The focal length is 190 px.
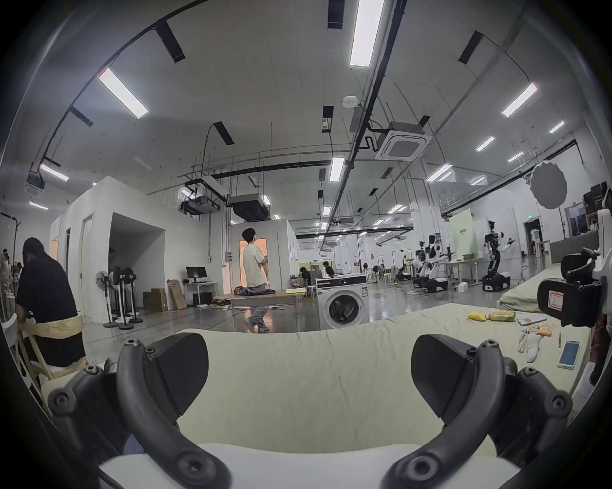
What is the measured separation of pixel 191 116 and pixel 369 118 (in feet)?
15.309

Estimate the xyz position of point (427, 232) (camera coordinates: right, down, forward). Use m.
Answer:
(4.663, -0.452, 6.181)

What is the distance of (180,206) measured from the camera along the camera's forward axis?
550.1 centimetres

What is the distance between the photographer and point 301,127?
5083mm

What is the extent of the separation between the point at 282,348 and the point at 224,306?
5.481 metres

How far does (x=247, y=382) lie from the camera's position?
49.5cm

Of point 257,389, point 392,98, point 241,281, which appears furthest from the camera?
point 241,281

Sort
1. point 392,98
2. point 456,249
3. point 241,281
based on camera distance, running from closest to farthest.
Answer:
point 392,98 < point 456,249 < point 241,281

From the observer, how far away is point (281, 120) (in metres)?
4.683

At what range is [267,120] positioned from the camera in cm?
461.3

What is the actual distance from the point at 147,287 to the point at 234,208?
3.831 meters

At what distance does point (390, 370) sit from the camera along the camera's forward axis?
49.4cm

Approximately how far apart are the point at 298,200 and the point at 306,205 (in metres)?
0.460

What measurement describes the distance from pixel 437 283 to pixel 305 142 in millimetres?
5989

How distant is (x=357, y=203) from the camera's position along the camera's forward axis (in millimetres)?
9231

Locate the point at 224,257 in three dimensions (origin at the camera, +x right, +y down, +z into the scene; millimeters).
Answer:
(-2971, 481, 6337)

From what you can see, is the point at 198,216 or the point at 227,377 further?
the point at 198,216

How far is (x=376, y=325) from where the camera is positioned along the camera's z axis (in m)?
1.002

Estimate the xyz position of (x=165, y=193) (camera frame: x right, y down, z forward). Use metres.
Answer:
(-6.370, -2.297, 6.700)

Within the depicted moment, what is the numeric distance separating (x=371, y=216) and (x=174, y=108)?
928.5 cm

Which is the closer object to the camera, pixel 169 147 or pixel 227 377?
pixel 227 377

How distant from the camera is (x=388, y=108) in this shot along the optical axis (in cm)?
409.2
